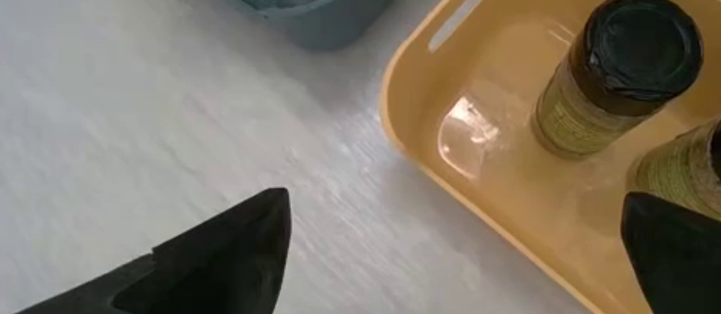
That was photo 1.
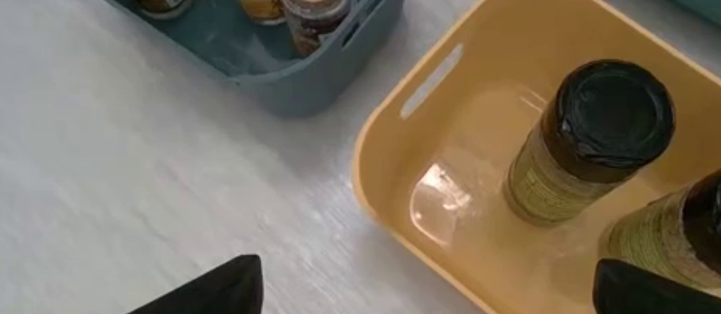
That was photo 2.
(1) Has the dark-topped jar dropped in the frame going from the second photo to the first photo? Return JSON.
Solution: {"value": "no"}
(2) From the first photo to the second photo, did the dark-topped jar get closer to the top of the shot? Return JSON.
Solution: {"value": "no"}
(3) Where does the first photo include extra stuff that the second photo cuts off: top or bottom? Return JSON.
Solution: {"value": "bottom"}
